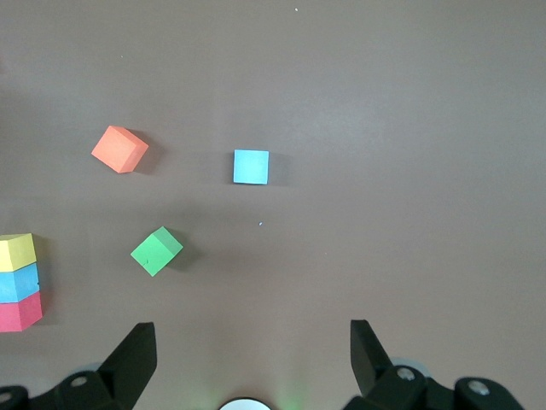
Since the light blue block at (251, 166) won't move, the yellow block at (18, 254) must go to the right in the image to meet it.
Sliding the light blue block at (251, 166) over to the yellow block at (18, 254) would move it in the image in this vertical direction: down.
